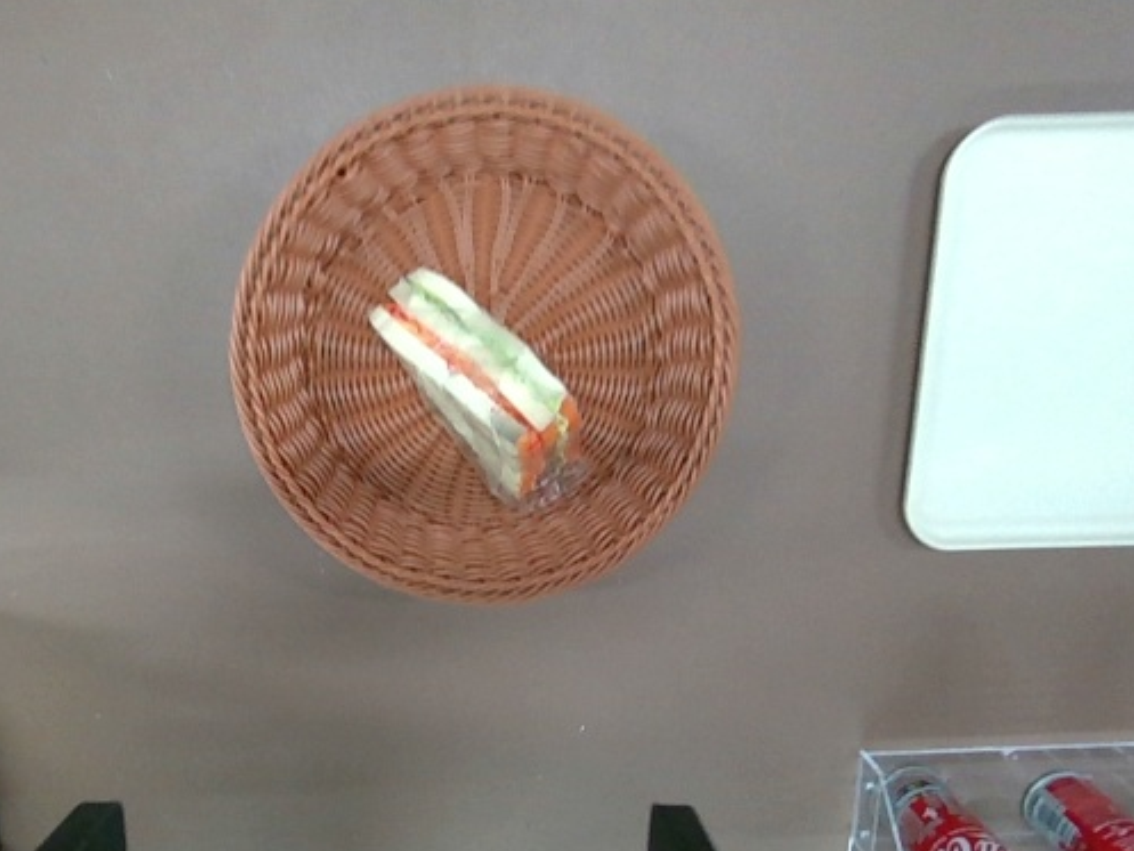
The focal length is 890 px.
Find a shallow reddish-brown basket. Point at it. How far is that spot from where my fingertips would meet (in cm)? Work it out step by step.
Where the fingertips would meet: pixel (394, 817), depth ≈ 16.3 cm
Shallow reddish-brown basket: pixel (309, 466), depth ≈ 55.0 cm
Forward = object depth − fingertip depth = 55.0 − 16.3 = 38.7 cm
Right of the fingertips ≈ -8.2 cm
Down from the fingertips ≈ -9.5 cm
Total distance = √(forward² + right² + down²) = √(38.7² + (-8.2)² + (-9.5)²) = 40.7 cm
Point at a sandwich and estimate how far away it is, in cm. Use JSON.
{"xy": [473, 384], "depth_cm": 46.8}
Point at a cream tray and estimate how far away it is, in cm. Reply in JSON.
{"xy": [1059, 341], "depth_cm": 55.5}
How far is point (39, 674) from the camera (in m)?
0.624
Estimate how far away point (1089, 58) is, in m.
0.512
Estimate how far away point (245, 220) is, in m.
0.539
